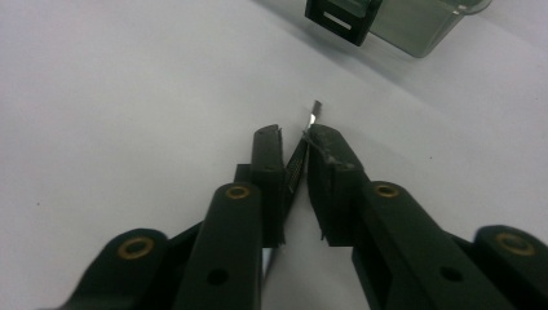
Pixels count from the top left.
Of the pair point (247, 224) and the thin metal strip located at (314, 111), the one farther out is the thin metal strip located at (314, 111).
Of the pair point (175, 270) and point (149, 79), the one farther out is point (149, 79).
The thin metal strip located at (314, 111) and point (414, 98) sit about 0.041 m from each other.
